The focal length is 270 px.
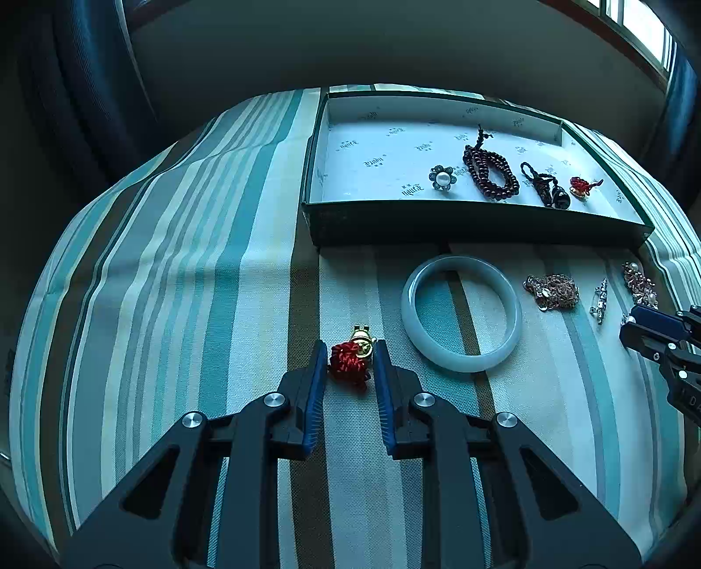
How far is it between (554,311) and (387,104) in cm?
27.4

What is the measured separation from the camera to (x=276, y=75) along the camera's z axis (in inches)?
21.61

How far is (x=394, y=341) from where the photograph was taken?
0.133 meters

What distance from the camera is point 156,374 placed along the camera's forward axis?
12.4 cm

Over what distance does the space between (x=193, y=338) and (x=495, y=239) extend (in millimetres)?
201

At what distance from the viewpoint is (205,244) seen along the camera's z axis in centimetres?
17.7

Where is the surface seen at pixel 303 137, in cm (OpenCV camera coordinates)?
(-5.4, -16.5, 27.2)

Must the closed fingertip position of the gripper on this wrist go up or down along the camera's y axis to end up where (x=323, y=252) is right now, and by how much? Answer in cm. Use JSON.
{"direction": "up", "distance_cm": 5.4}

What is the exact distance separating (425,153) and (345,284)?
161mm

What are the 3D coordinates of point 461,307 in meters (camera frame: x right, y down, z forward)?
(0.062, 0.014, 0.141)

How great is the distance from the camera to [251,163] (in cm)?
23.7

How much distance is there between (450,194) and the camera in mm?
192

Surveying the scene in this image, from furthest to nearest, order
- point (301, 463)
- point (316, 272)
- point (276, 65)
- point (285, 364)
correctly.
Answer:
point (276, 65)
point (316, 272)
point (285, 364)
point (301, 463)

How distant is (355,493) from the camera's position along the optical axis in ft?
0.304

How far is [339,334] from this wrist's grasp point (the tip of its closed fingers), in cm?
1.2

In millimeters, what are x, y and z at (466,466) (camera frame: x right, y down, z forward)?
(28, 44, 49)

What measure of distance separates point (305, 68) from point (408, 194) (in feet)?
2.076

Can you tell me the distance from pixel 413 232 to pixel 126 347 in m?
0.206

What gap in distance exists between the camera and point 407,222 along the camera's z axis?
0.150 m

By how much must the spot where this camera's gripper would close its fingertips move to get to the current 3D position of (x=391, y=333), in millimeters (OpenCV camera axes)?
(21, -9, 5)

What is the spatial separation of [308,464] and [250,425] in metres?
0.057

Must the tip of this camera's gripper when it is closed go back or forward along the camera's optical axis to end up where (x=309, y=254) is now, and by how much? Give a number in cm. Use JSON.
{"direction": "forward", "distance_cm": 3.5}

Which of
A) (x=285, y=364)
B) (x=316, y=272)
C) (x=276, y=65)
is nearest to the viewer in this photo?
(x=285, y=364)

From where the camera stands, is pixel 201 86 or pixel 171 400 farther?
pixel 201 86

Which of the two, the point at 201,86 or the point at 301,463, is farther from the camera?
the point at 201,86

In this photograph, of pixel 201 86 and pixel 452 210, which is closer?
pixel 452 210

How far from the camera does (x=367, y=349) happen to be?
0.405 ft
